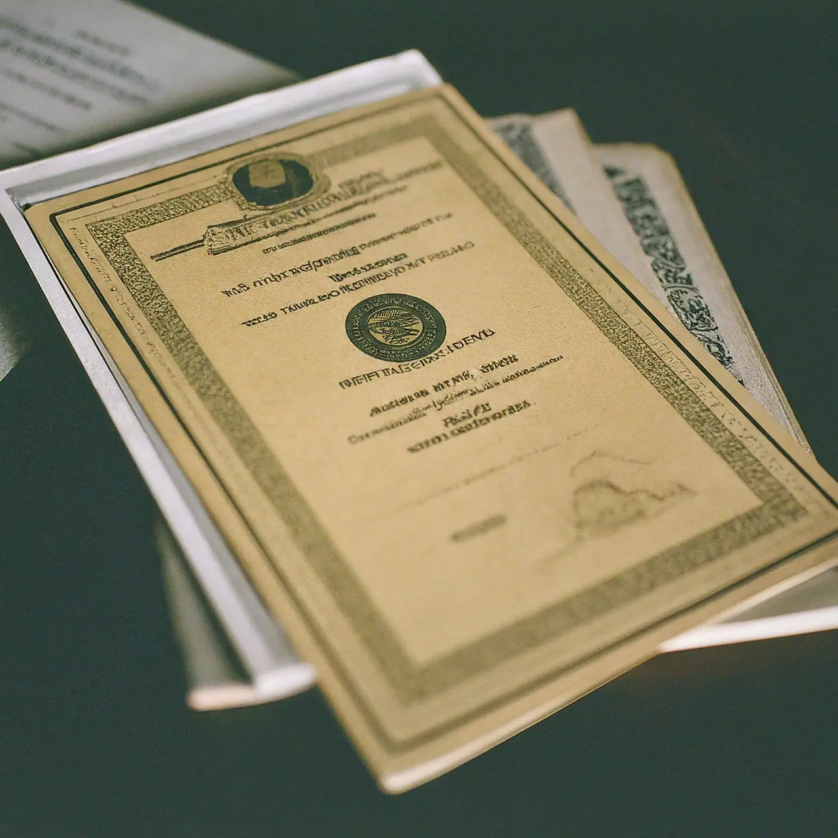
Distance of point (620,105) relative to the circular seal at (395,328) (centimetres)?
Looks like 21.2 cm.

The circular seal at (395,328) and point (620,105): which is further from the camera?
That would be point (620,105).

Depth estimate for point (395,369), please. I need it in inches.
Looks like 20.6 in.

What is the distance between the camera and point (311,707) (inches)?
18.0 in, roughly.

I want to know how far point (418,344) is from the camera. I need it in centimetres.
It's 53.2 cm away.

